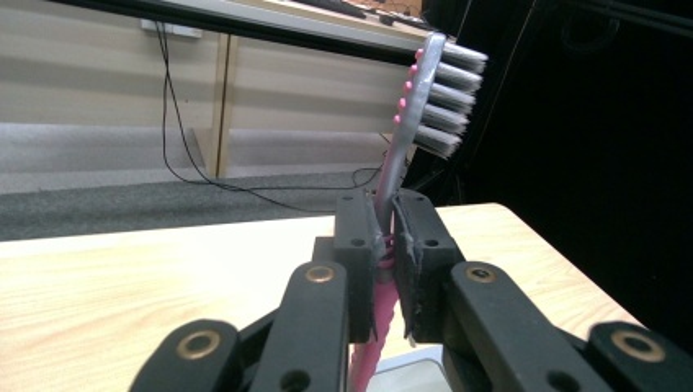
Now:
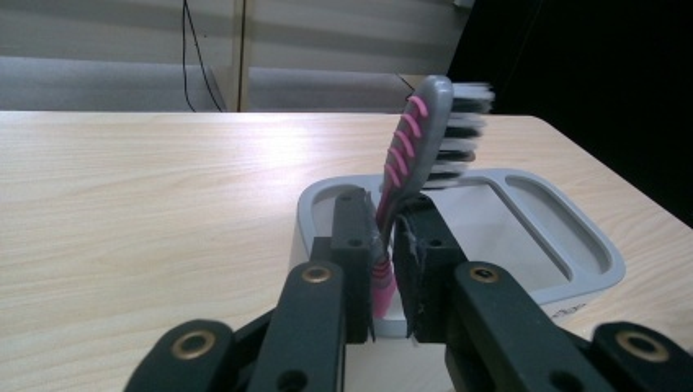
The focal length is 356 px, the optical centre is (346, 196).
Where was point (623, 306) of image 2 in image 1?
out of view
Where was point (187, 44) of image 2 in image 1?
[167, 109]
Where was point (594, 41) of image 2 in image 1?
[553, 113]
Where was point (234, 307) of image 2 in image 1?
out of view
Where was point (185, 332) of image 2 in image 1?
on the gripper
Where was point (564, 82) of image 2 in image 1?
[529, 148]
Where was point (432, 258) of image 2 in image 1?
on the gripper
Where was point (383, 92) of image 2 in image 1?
[361, 147]
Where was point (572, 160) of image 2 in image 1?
[534, 254]
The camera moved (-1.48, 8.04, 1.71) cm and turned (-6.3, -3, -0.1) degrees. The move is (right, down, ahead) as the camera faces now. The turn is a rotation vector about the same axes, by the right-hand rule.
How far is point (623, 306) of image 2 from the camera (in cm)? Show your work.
Same point in image 1: out of view, so can't triangulate
Depth ≈ 31.1 cm
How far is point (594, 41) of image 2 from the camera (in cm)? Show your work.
Same point in image 1: (553, 113)
Lens distortion: small
Corrected for the turn = (553, 113) rotated by (6.3, 3, 0.1) degrees = (586, 67)
Disparity in y = 67 − 41 = 26 px
Pixels from centre = 67 − 196 = -129 px
Depth = (focal length × move down − pixels from centre × move ahead) / disparity = (356 × 8.04 − (-129) × 1.71) / 26 = (2862.24 − (-220.59)) / 26 = 3082.83 / 26 = 118.6 cm
